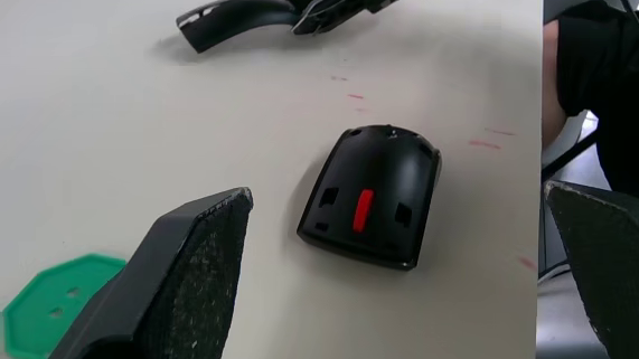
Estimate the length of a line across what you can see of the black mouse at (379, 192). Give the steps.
Actual span ~ 5.7 cm
Edge pixels: (318, 177), (429, 206)
Span in pixels = sqrt((429 - 318)**2 + (206 - 177)**2) = 115 px
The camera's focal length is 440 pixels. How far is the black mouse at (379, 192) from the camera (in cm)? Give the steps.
Distance from the camera = focal length * actual span / span in pixels = 440 * 5.7 / 115 = 21.8 cm
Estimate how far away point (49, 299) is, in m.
0.173
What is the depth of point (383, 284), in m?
0.200
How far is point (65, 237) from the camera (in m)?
0.204
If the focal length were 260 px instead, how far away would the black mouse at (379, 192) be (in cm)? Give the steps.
Distance from the camera = focal length * actual span / span in pixels = 260 * 5.7 / 115 = 12.9 cm
